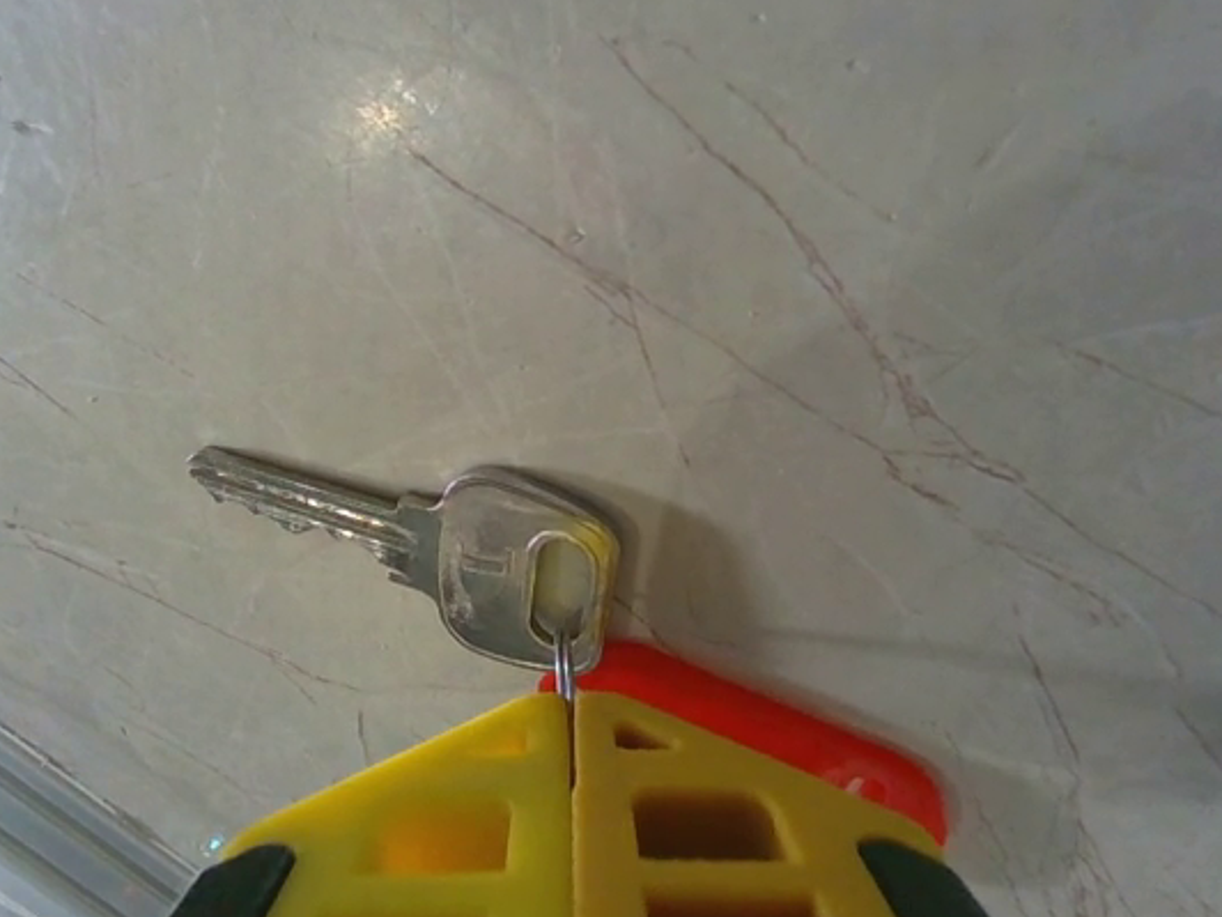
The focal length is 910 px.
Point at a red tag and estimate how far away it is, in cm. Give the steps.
Pixel: (798, 727)
Edge pixels: (604, 658), (947, 809)
Apparent size = √((947 − 604)² + (809 − 658)²) = 375 px
Physical size ≈ 4.2 cm
Depth = focal length × physical size ÷ apparent size = 910 × 4.2 ÷ 375 = 10.2 cm
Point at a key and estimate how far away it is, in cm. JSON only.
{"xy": [453, 555], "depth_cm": 10.1}
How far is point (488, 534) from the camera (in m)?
0.097
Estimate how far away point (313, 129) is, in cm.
7.9
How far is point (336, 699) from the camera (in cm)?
12.8
